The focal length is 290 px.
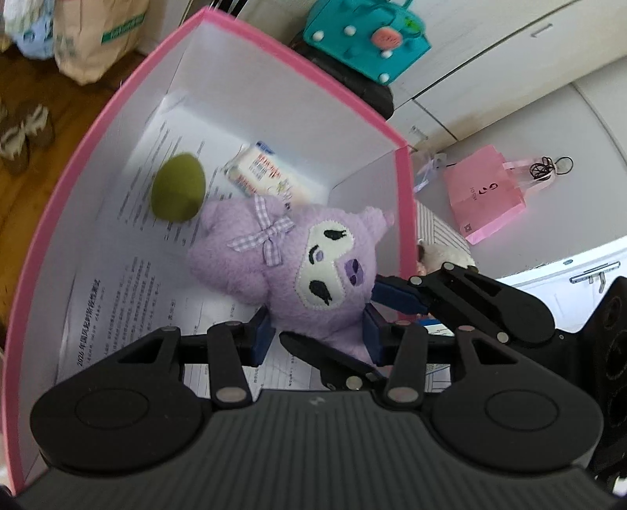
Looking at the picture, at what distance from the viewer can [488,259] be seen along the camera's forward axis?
900 mm

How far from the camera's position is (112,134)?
0.368 feet

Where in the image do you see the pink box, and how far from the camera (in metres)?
(274, 43), 0.174 metres

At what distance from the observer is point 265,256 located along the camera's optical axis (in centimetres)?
13.5

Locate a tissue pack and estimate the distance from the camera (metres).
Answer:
(267, 173), 0.244 metres

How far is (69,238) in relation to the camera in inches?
4.08

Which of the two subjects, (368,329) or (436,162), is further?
(436,162)

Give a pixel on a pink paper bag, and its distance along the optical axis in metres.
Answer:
(486, 196), 0.905 metres

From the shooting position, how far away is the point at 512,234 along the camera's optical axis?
2.763ft

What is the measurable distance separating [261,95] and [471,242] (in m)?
0.961

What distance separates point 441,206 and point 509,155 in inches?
14.43

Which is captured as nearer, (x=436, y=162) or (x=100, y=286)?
(x=100, y=286)

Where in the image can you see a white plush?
[443,255]

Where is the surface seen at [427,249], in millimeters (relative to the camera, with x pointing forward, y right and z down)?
(381, 153, 10)

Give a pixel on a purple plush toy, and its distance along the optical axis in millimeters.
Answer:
(306, 267), 138 millimeters

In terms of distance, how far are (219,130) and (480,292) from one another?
0.247m

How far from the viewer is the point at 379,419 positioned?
0.050 metres

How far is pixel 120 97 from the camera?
0.325ft

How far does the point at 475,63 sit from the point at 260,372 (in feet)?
3.600

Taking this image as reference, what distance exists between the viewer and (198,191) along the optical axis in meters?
0.190

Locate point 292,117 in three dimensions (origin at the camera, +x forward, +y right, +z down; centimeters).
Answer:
(23.2, -2.0, -10.6)

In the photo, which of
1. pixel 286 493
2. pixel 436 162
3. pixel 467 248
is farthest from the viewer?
pixel 436 162
